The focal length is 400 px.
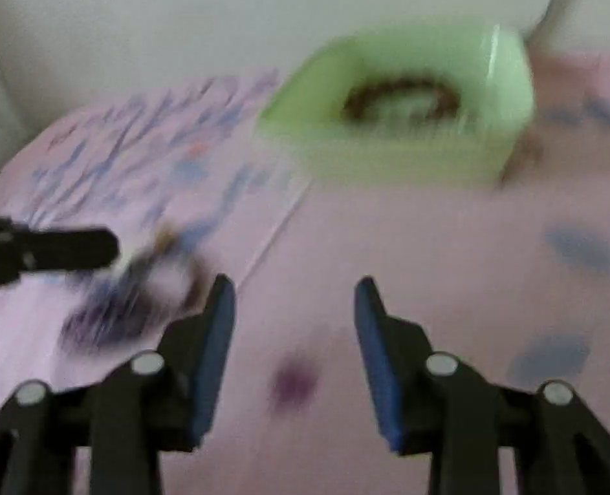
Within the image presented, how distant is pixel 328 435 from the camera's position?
0.159 metres

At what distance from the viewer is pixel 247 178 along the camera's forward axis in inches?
11.93

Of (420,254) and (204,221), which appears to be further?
(204,221)

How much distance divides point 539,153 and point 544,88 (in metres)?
0.092

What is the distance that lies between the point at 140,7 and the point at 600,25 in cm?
50.3

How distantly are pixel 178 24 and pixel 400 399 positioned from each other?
47.2 cm

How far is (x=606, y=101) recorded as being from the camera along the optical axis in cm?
23.8

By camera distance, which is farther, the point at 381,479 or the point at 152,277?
the point at 152,277

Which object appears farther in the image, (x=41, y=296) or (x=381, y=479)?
(x=41, y=296)

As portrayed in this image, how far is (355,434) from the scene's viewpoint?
6.16 inches

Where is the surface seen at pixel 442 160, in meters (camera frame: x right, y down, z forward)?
(0.078, -0.047, 0.210)

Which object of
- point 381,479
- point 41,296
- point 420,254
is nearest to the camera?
point 381,479

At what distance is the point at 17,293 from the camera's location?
0.295 meters

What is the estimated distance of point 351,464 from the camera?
148mm

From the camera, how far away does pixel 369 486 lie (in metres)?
0.139

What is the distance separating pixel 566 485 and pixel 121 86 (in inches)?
25.52

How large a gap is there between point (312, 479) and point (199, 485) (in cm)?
5.3

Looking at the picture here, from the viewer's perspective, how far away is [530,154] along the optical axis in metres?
0.230

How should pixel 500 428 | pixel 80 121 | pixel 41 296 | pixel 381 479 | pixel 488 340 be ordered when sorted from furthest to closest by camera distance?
pixel 80 121 > pixel 41 296 > pixel 488 340 > pixel 381 479 > pixel 500 428

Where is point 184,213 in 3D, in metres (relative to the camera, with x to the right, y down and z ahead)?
(-0.093, -0.025, 0.296)

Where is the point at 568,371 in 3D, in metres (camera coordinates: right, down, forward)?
(0.113, 0.058, 0.139)

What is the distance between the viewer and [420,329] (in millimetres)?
99

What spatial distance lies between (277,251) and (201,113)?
0.834 feet
